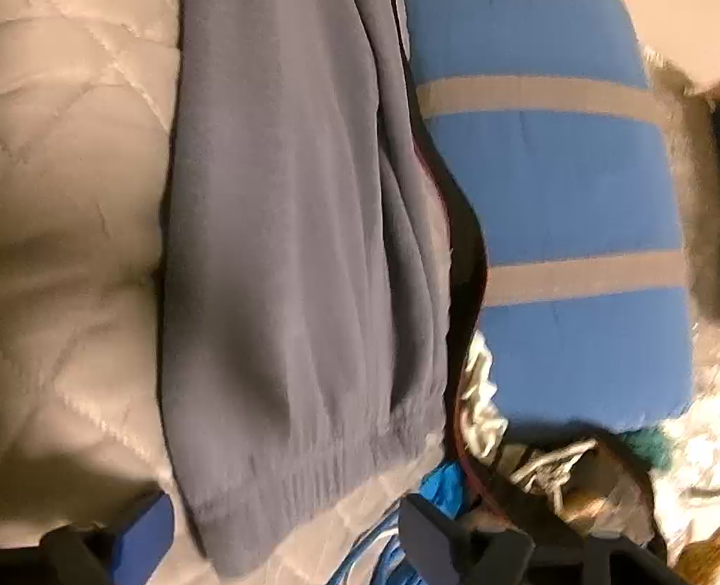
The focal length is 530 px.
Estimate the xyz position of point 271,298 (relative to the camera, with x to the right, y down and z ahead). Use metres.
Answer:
(-0.030, 0.002, 0.176)

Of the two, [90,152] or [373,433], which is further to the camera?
[373,433]

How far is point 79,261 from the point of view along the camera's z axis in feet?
0.419

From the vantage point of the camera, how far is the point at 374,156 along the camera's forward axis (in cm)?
33.0

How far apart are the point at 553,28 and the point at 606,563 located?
663 mm

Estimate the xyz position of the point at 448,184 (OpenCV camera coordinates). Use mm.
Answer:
(93, -114, 536)

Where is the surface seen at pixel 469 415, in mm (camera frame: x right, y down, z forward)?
(116, 125, 532)

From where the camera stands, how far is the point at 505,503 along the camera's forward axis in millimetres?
484

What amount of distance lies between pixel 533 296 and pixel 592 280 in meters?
0.079

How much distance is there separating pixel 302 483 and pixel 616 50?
664 millimetres

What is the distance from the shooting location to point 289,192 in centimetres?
19.4

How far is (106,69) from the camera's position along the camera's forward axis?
5.48 inches

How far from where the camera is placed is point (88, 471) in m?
0.123

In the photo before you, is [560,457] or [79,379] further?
[560,457]

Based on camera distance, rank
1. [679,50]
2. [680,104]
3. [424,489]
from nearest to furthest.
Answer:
[424,489], [680,104], [679,50]

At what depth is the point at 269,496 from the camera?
18.2 centimetres

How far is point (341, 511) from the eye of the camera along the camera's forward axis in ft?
0.895

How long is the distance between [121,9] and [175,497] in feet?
0.537

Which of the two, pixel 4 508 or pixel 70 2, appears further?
pixel 70 2

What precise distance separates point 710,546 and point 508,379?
59.9 centimetres

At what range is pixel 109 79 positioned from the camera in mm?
140

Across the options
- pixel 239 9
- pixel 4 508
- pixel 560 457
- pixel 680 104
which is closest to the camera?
pixel 4 508

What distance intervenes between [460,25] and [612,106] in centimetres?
20.7
